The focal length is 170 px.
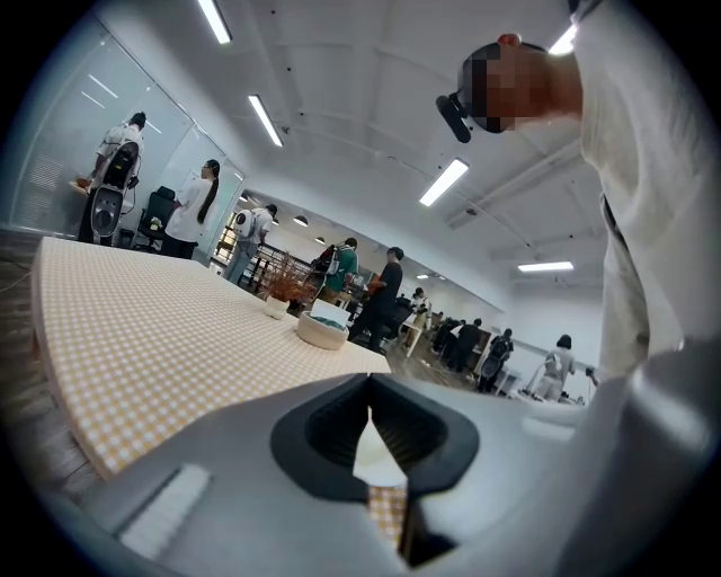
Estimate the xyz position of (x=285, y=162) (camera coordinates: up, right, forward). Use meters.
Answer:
(3.204, -2.009, 3.506)

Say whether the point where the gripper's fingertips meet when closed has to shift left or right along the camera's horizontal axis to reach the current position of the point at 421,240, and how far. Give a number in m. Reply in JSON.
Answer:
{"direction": "right", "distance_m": 1.387}

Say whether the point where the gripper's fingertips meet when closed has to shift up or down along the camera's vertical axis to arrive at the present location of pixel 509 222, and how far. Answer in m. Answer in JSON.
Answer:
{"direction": "up", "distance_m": 1.438}

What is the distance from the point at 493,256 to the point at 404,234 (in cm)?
270.6

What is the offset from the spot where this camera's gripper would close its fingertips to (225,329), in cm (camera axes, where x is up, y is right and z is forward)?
(-6.4, -40.7, 29.2)

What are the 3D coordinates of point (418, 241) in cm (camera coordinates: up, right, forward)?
(114.5, 130.5, 394.7)

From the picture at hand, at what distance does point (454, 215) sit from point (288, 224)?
4985 mm

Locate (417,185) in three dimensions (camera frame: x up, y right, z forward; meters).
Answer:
(2.334, 1.184, 3.397)

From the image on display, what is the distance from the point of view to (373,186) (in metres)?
3.751

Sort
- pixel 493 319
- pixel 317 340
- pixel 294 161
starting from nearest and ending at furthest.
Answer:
pixel 317 340
pixel 294 161
pixel 493 319

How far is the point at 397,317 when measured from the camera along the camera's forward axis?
3.007 metres

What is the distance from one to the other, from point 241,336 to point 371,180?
14.263ft

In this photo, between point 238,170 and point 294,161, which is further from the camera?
point 294,161

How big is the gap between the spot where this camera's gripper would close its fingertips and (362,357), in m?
0.660

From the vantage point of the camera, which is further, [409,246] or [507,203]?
[409,246]

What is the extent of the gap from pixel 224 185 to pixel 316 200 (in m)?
2.173

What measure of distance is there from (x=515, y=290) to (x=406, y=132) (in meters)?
5.238

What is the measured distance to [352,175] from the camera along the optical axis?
3.679m

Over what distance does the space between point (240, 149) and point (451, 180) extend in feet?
14.170

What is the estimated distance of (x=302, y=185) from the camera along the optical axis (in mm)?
3595

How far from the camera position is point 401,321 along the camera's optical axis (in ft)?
9.808

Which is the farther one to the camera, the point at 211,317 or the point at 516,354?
the point at 516,354

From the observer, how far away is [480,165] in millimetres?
2118

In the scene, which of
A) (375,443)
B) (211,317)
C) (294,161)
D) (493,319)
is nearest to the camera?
(375,443)

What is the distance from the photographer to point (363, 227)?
379.7cm

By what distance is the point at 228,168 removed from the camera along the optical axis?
265.7 cm

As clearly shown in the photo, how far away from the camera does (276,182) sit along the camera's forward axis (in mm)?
3526
